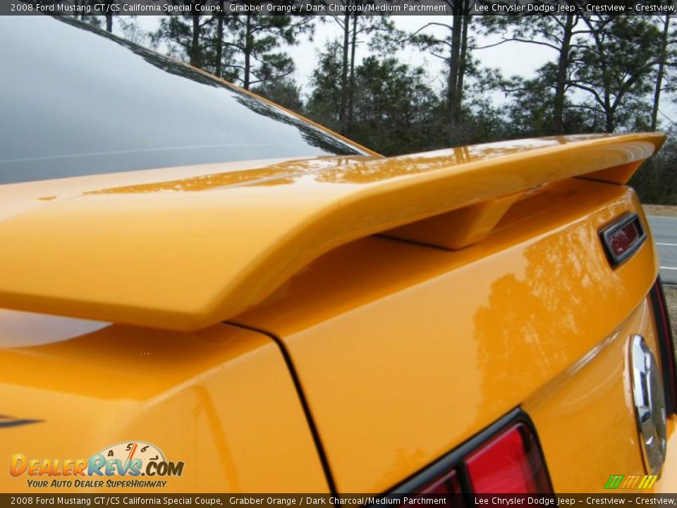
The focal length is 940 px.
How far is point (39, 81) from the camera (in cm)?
119.5
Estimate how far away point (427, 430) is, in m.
0.694
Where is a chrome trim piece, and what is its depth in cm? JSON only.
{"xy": [649, 404], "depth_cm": 96.7}
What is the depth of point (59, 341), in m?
0.670
